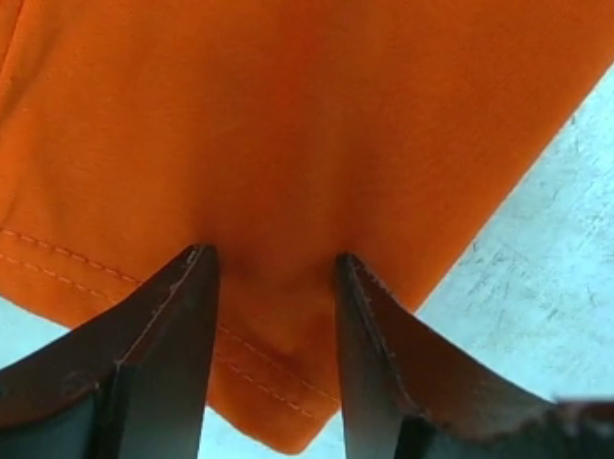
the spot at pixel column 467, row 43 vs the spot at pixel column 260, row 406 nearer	the spot at pixel column 467, row 43
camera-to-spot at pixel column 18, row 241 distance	6 in
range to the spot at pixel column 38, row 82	5 in
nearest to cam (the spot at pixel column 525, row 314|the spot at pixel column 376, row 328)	the spot at pixel column 376, row 328
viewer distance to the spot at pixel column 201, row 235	6 in
